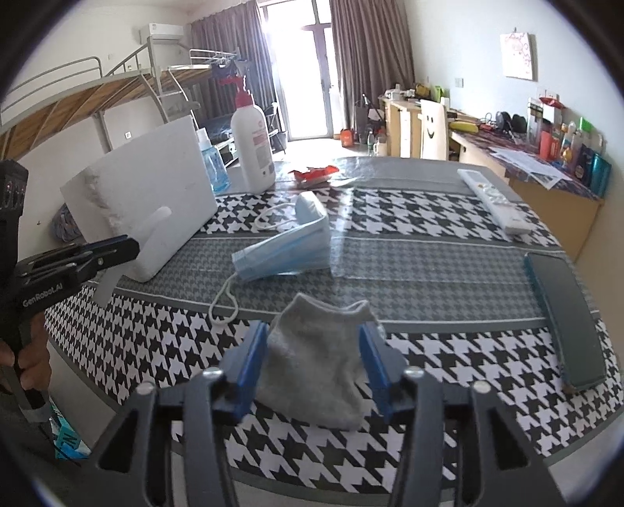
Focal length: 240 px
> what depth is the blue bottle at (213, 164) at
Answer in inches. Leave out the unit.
15.4
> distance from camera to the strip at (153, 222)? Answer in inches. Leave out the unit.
6.9
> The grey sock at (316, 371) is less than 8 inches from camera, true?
yes
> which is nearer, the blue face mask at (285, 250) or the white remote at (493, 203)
blue face mask
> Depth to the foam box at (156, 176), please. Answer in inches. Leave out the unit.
8.9
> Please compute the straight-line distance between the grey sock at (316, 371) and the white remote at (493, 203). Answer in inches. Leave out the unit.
12.3
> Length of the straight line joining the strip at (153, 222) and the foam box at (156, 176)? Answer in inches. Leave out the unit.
3.9
